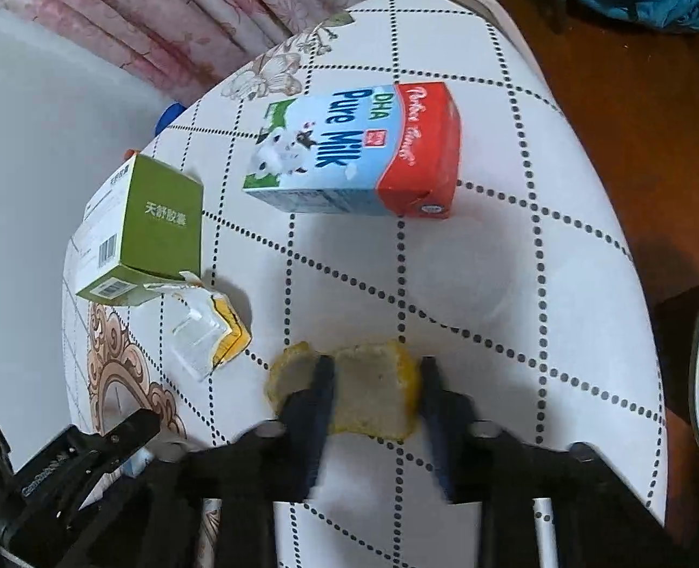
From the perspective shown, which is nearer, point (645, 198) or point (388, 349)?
point (388, 349)

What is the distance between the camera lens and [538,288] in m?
0.111

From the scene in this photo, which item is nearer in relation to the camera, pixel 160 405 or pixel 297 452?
pixel 297 452

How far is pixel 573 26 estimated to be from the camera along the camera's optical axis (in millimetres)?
477

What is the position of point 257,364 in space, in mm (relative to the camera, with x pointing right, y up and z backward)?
(-48, -41, -164)

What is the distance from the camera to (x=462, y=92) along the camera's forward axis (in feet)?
0.442

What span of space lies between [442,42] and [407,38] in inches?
0.87

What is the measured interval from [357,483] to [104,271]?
170 millimetres

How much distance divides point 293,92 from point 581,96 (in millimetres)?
637

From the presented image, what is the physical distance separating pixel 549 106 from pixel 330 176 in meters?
0.106

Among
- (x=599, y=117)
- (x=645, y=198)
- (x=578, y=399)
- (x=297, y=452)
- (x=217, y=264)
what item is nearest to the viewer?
(x=297, y=452)

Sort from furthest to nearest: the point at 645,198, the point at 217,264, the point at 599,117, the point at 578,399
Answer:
the point at 599,117
the point at 645,198
the point at 217,264
the point at 578,399

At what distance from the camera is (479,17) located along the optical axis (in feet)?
0.444

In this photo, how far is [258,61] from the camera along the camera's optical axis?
20.6 cm

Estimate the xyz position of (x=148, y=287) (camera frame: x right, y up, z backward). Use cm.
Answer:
(-12.0, -0.3, -17.2)

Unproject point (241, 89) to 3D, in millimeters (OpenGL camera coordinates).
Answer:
(-83, 143, -208)

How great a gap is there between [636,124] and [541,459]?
2.364ft

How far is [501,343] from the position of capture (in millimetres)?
115

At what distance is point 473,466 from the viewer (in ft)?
0.225

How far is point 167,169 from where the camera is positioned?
0.570ft

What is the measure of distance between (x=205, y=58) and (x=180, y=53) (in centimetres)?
6.5

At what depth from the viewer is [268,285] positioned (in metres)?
0.167
